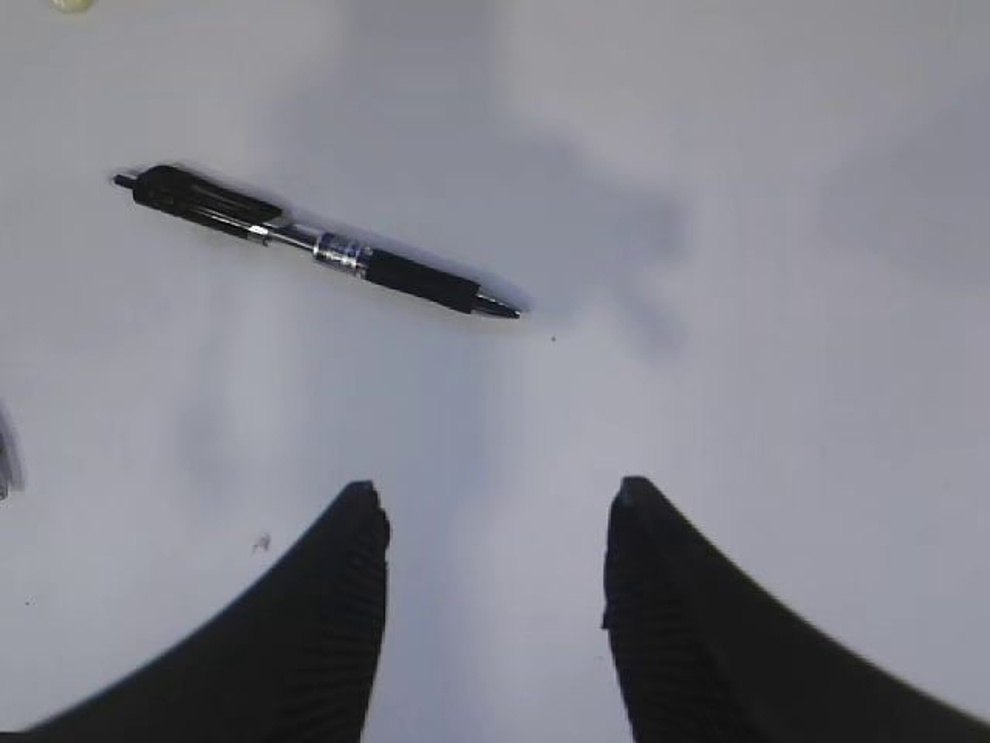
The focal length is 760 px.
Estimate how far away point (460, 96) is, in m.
0.26
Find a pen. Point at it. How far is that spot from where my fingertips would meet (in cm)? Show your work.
Where the fingertips would meet: at (491, 501), depth: about 12.1 cm
Pen: at (170, 189), depth: about 26.2 cm
Ahead = object depth - fingertip depth = 26.2 - 12.1 = 14.1 cm
Right of the fingertips: about -11.1 cm
Down from the fingertips: about -7.8 cm
Straight-line distance = sqrt(ahead^2 + right^2 + down^2) = sqrt(14.1^2 + (-11.1)^2 + (-7.8)^2) = 19.6 cm
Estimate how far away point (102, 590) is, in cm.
28.3
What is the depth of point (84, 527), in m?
0.28
